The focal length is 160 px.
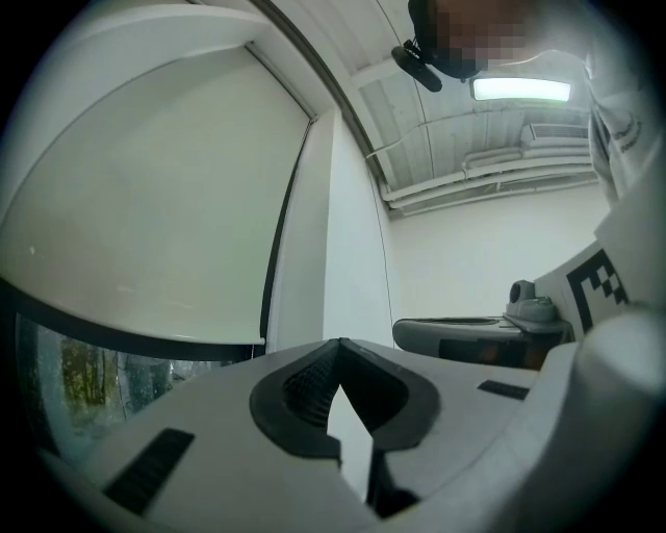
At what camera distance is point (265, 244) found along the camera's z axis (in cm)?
50.1

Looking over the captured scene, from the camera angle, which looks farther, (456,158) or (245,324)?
(456,158)

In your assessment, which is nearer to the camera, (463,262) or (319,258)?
(319,258)

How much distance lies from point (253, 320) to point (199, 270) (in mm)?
204

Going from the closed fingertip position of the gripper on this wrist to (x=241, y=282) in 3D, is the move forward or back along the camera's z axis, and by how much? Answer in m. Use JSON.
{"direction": "forward", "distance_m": 0.297}

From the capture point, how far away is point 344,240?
21.63 inches

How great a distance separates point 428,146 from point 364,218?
53.75 inches

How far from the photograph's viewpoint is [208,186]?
13.32 inches

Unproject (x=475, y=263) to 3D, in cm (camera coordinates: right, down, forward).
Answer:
(146.9, -1.0, 130.9)

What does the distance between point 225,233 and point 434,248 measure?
187.7cm

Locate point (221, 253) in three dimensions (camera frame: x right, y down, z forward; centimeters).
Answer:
(-29.9, -3.0, 36.4)

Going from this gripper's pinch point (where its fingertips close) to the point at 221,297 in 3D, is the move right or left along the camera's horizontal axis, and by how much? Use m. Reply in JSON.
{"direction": "left", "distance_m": 0.296}

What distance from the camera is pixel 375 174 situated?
63.99 inches

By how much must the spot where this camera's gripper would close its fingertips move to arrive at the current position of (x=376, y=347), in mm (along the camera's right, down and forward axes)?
(19, -2, -20)

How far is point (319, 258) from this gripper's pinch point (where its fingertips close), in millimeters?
340

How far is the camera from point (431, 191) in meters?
1.483

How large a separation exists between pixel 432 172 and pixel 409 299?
1.532 metres

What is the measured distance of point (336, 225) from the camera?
0.516 meters

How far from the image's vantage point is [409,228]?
1811 mm

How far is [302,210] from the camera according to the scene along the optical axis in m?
0.566

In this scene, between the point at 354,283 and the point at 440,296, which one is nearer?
the point at 354,283

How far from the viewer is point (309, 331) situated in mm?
380

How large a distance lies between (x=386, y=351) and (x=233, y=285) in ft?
1.400

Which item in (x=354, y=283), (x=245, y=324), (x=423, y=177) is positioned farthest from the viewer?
(x=423, y=177)

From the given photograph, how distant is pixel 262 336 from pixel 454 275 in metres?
1.754

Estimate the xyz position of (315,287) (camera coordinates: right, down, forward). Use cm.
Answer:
(-4.8, 6.2, 41.5)

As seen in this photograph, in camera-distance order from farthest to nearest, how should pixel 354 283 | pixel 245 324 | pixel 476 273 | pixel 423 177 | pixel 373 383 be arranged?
pixel 423 177, pixel 476 273, pixel 354 283, pixel 245 324, pixel 373 383
